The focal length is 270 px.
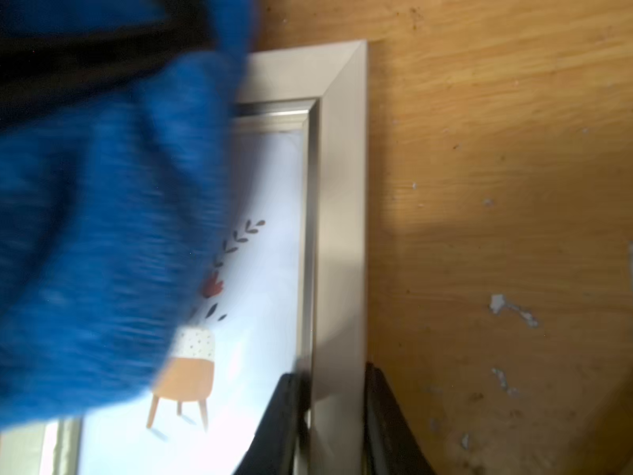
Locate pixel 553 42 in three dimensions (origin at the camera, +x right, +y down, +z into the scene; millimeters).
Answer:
(89, -68, 99)

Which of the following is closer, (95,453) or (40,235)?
(40,235)

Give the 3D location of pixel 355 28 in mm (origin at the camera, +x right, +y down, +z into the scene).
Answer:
(17, -84, 114)

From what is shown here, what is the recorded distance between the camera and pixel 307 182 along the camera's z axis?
10.0 centimetres

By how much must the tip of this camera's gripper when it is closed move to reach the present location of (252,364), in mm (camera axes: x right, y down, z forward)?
(-24, -6, 5)

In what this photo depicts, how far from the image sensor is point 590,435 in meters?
0.085

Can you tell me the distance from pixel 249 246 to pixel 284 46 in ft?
0.281

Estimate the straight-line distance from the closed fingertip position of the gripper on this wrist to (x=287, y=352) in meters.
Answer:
0.016

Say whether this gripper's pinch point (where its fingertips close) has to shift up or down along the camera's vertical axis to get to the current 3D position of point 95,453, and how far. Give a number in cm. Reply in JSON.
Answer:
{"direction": "down", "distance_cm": 3.1}

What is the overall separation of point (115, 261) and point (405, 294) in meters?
0.091

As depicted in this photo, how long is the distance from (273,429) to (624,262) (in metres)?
0.122

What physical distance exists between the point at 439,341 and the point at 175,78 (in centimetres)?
11.7

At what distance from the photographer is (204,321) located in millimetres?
106

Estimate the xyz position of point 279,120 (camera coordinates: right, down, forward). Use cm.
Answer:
(-1.5, -4.3, 10.5)

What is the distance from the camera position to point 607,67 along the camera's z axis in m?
0.095

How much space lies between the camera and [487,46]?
0.103 meters

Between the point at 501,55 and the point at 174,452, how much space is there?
0.190 m

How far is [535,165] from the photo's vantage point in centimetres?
9.6

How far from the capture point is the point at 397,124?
0.350 feet

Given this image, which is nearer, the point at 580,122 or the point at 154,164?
the point at 154,164

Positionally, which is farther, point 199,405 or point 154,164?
point 199,405

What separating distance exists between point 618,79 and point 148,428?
213 millimetres

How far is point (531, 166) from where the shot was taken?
0.317 feet

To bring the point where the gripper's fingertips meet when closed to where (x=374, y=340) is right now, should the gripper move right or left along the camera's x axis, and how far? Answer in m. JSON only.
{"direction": "right", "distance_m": 0.021}

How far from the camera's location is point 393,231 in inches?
4.04
